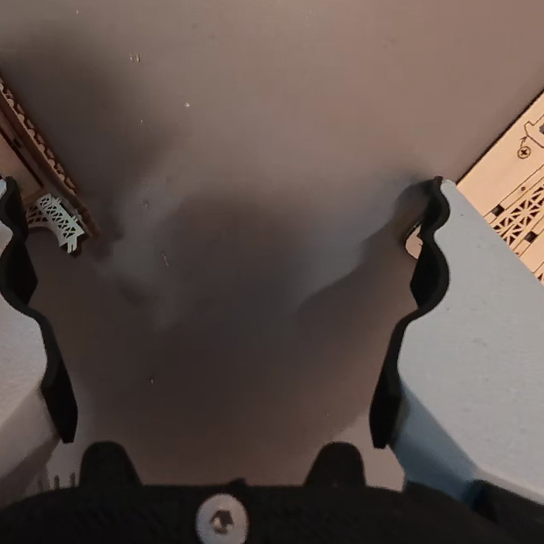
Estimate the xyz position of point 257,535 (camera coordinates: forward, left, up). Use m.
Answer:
(0.054, 0.002, -0.028)

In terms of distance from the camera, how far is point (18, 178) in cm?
13.6

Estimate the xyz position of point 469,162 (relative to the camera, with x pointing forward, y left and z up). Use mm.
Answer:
(148, -61, 36)

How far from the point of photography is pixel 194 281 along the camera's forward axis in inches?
6.35

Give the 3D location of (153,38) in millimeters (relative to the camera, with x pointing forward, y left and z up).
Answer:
(128, 37, 72)

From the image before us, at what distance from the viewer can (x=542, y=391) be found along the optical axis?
7.6 cm

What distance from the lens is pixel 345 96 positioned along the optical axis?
5.42 inches

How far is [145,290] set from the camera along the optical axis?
16.2 centimetres

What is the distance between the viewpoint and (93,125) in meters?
0.138

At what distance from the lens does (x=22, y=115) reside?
0.129 meters

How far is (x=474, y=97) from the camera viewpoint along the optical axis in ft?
0.459

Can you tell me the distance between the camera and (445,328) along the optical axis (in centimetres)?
8.3
